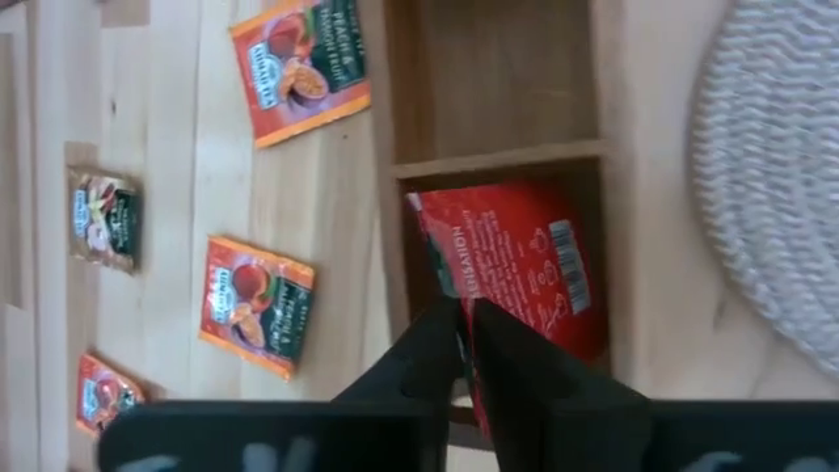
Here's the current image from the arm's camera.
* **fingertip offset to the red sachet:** Right 1.6 cm; up 0.3 cm; forward 1.0 cm
